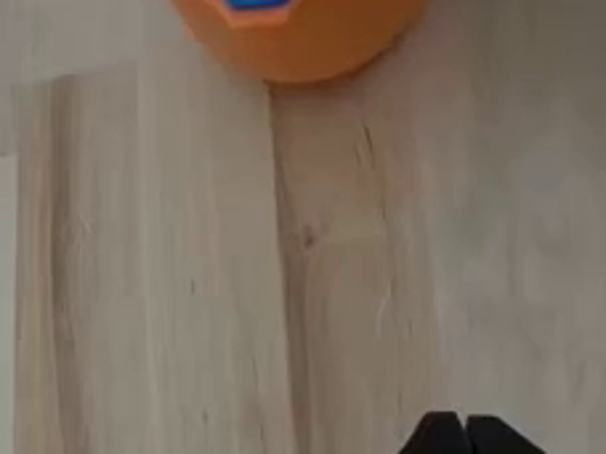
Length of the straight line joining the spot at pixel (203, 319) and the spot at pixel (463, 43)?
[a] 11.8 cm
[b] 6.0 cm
a
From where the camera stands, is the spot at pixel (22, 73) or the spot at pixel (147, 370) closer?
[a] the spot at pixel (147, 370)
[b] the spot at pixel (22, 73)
a
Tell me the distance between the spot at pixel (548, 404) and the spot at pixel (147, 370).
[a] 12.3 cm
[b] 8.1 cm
a
